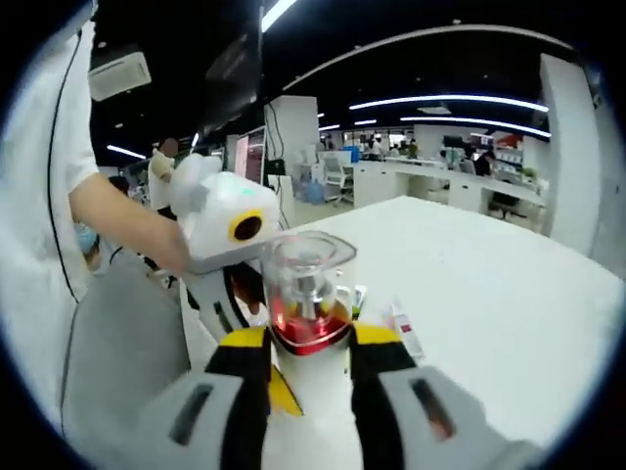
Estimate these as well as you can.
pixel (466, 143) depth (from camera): 326.1 cm
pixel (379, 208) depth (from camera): 90.7 cm
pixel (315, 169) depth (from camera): 377.6 cm
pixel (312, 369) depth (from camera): 9.0 cm
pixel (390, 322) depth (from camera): 30.2 cm
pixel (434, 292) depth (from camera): 35.0 cm
